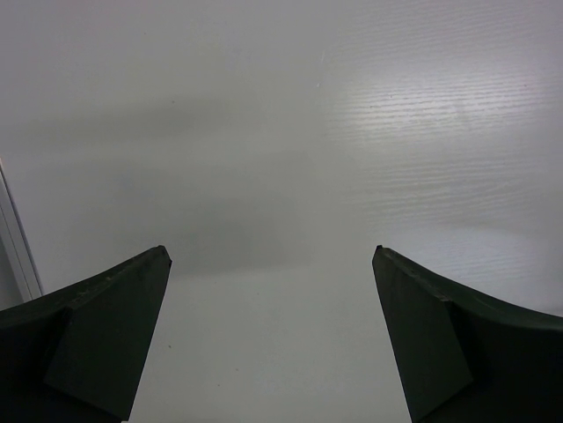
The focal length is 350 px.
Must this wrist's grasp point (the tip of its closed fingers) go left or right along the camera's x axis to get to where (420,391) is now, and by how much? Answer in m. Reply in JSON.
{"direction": "right", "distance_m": 0.046}

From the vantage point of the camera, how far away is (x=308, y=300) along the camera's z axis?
0.318 meters

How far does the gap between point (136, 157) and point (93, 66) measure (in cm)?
7.7

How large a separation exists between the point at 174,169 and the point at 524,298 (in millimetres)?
333

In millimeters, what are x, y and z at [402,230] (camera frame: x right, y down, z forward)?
(102, 16, 298)

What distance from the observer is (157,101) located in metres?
0.277

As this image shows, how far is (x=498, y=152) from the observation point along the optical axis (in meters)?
0.279

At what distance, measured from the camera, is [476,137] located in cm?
27.7

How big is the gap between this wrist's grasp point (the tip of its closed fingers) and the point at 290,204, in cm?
14.9

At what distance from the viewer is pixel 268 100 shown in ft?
0.900

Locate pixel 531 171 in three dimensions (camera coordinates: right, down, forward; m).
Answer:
(0.204, -0.033, 0.282)

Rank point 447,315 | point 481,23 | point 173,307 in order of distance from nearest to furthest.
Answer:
point 447,315 → point 481,23 → point 173,307

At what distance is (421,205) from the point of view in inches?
11.50

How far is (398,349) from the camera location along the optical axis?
0.386ft

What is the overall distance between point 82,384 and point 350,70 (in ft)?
0.846

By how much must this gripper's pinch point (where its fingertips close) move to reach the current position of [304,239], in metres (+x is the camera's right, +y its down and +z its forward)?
(0.024, 0.005, 0.154)

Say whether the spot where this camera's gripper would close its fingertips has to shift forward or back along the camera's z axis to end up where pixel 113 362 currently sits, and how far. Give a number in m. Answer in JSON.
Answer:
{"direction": "back", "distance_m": 0.048}

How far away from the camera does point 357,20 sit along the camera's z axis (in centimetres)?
25.8

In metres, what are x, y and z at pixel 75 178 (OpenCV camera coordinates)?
(-0.181, -0.029, 0.296)

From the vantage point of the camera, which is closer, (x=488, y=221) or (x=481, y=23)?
(x=481, y=23)

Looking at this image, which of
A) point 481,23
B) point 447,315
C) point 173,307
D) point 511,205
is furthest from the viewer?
point 173,307

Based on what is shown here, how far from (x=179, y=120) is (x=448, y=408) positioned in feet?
0.867

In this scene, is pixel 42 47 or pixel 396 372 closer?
pixel 42 47

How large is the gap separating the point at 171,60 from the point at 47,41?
98 millimetres

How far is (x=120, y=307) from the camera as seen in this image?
0.106 m

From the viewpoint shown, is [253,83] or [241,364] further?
[241,364]

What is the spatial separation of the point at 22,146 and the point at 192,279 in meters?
0.183
